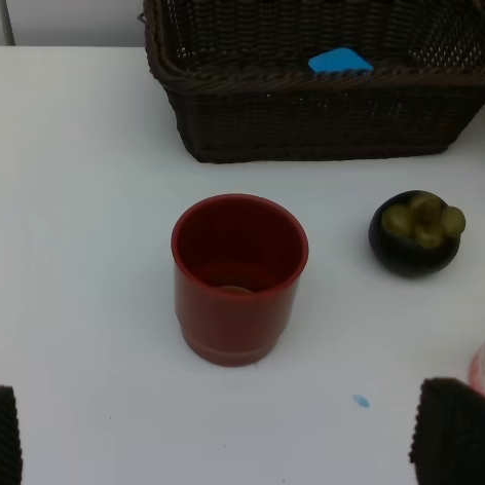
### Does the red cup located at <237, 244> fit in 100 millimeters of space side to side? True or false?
true

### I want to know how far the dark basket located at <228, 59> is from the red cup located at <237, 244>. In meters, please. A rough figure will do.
The distance is about 0.28 meters.

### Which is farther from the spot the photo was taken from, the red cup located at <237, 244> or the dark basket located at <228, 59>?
The dark basket.

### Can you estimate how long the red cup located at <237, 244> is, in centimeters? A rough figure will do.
About 11 centimeters.

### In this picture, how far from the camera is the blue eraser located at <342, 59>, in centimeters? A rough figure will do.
Looks like 59 centimeters.

